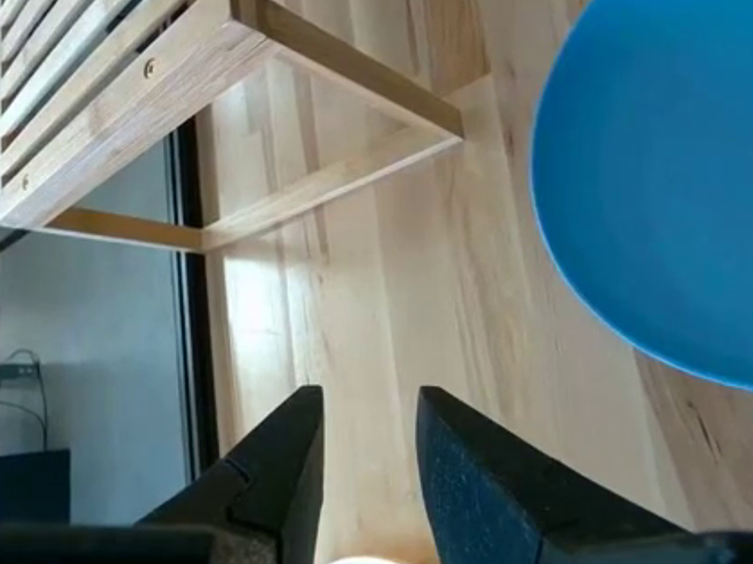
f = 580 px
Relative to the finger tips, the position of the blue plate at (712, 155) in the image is higher.
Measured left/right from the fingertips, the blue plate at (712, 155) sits 0.153 m to the right.
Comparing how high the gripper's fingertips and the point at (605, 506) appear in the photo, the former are higher.
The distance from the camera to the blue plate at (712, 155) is 0.242 m.
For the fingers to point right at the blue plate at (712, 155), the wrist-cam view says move up.
